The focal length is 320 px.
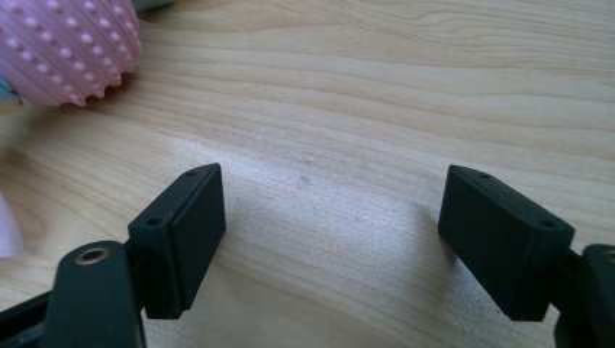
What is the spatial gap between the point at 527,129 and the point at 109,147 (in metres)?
0.159

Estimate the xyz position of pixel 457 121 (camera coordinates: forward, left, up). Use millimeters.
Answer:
(122, -59, 21)

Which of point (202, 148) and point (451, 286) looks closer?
point (451, 286)

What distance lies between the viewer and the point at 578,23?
150 millimetres

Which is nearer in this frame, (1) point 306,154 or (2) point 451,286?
(2) point 451,286

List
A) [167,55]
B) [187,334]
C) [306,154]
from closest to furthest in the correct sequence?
1. [187,334]
2. [306,154]
3. [167,55]

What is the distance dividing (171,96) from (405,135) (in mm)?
95

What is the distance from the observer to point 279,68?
0.446ft

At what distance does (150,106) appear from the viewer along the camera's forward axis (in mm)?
126

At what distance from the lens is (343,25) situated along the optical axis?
0.149m

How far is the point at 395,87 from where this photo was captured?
0.429 ft

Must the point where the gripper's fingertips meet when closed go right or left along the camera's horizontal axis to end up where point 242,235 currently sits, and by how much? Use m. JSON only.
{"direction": "left", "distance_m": 0.029}

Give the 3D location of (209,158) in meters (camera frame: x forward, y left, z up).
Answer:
(0.115, 0.035, 0.005)

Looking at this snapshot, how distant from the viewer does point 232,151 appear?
0.116 metres

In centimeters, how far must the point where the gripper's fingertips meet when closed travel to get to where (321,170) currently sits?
0.9

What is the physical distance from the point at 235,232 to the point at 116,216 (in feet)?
0.134

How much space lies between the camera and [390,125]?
122 millimetres

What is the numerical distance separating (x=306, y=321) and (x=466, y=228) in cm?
5.0

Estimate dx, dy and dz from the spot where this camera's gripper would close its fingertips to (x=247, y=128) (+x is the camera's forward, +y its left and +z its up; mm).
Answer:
(9, 32, 24)

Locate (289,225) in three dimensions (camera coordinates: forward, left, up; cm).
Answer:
(10.3, 0.6, -1.7)

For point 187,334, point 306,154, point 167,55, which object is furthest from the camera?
point 167,55

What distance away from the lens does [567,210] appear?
0.105m

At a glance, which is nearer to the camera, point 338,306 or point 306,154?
point 338,306

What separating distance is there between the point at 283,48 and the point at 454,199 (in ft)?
0.326

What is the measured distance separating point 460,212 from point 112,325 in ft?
0.254

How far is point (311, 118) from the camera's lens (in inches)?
4.86

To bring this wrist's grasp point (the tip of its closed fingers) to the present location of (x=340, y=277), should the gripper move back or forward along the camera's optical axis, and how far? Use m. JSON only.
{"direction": "back", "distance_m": 0.017}
